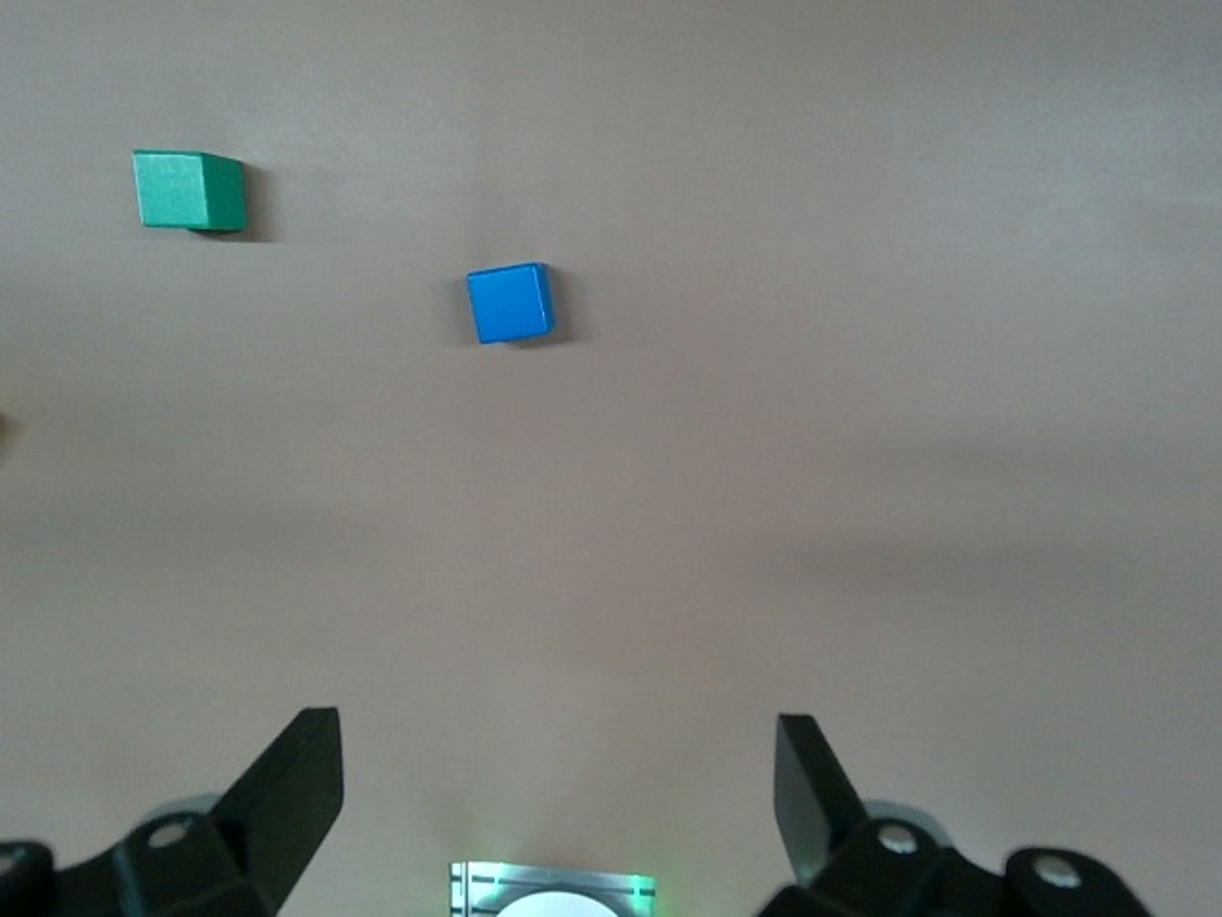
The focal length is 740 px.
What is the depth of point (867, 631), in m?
0.613
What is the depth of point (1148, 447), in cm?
56.3
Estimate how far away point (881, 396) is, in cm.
56.2
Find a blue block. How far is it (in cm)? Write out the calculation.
Pixel: (510, 297)
Edges: (473, 309), (548, 297)
Apparent span = sqrt((548 - 473)^2 + (309 - 297)^2) = 76 px
Actual span ≈ 5.4 cm
Distance from the camera = focal length * actual span / apparent span = 740 * 5.4 / 76 = 52.6 cm
